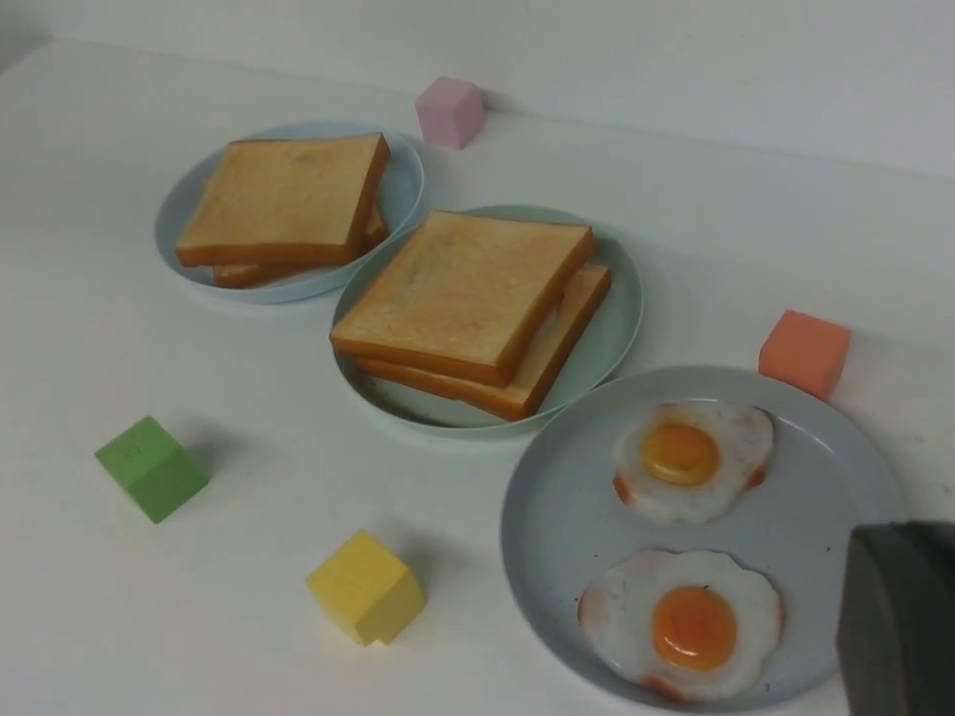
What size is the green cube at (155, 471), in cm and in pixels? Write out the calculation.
Physical span ~ 4.8 cm
Endpoints: (123, 433), (182, 503)
Apparent span = sqrt((182 - 123)**2 + (503 - 433)**2) = 92 px
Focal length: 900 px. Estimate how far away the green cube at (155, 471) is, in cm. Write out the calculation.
Distance from the camera = focal length * physical span / apparent span = 900 * 4.8 / 92 = 47.0 cm
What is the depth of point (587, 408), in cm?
47.7
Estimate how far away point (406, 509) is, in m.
0.467
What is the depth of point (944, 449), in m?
0.451
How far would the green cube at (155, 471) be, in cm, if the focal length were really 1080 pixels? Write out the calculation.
Distance from the camera = focal length * physical span / apparent span = 1080 * 4.8 / 92 = 56.3 cm
